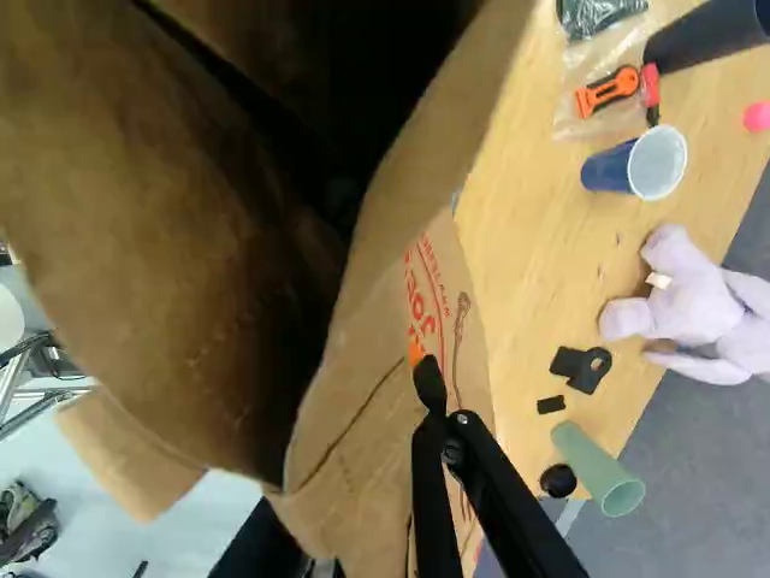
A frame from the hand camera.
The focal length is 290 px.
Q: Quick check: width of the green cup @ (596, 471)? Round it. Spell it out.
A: Eight centimetres.
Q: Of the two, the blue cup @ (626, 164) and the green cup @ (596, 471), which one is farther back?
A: The green cup.
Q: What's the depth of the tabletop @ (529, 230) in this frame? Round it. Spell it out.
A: Fifty-one centimetres.
